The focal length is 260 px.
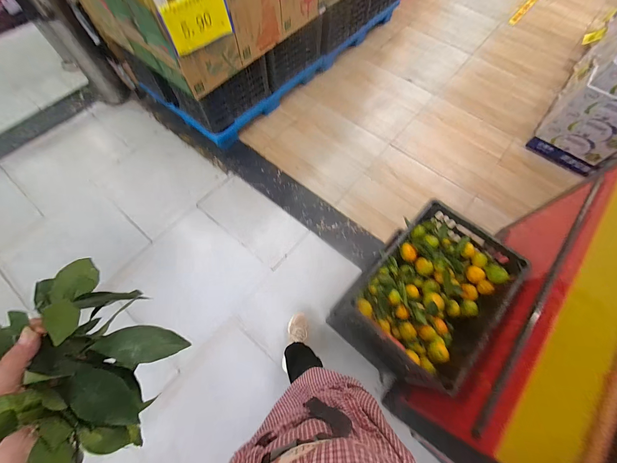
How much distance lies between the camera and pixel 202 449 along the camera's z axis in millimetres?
1082

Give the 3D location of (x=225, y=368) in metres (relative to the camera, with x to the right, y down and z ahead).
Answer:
(-0.385, 0.632, 1.206)

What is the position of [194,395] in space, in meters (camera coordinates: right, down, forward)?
(-0.497, 0.718, 1.141)

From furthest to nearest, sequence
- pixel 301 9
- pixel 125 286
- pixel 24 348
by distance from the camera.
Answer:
pixel 301 9 > pixel 125 286 > pixel 24 348

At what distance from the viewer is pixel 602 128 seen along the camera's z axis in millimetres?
1559

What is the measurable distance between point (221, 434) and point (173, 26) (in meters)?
1.68

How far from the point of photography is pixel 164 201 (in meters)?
1.55

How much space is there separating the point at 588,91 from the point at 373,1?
5.640 feet

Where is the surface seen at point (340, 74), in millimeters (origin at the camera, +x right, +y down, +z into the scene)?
(270, -1345, 2239)

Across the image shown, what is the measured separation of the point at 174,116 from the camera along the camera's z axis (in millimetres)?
1911

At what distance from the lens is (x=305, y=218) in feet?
5.01

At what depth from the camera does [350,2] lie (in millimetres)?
1957

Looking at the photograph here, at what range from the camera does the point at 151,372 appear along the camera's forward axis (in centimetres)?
107.0

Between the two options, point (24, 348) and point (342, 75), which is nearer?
point (24, 348)

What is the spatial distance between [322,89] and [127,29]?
4.242 feet

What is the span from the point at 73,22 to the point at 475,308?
266.6cm

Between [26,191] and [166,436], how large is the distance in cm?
163.5

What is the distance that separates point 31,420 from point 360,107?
2.07m

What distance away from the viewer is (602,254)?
2.082ft

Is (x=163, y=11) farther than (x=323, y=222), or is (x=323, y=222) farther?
(x=323, y=222)

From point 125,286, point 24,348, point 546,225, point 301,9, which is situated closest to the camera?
point 24,348

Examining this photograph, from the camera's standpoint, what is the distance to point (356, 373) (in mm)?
1316

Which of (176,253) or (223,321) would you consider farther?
(176,253)
